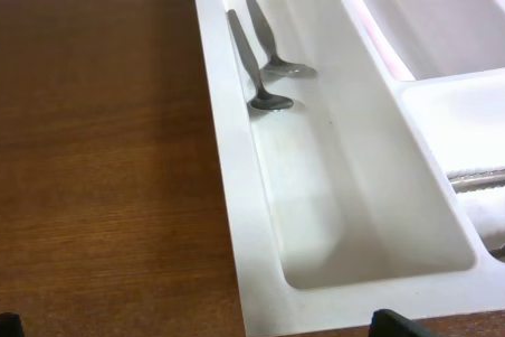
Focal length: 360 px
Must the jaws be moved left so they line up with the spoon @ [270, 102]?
no
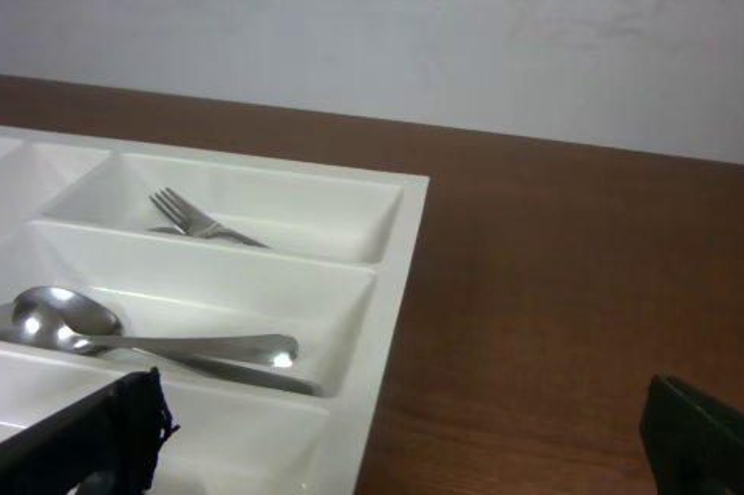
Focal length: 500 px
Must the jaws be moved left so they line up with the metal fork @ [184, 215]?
yes
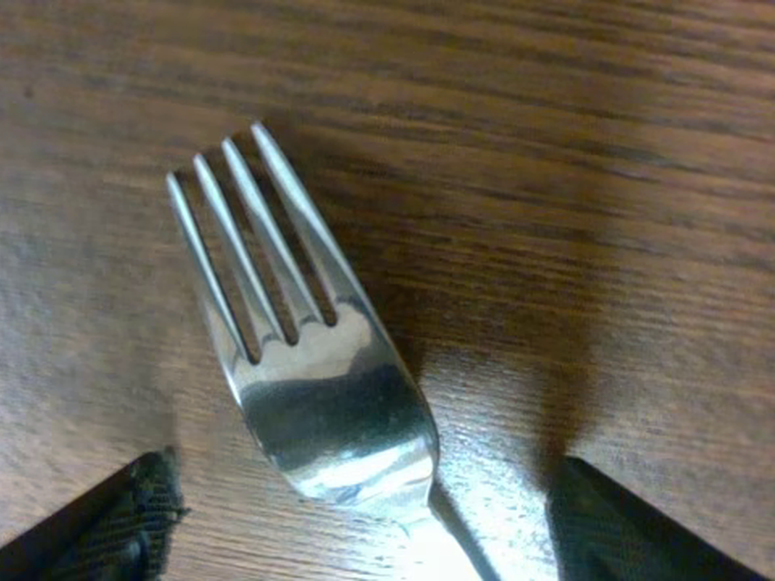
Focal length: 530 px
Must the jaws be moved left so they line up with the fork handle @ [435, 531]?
no
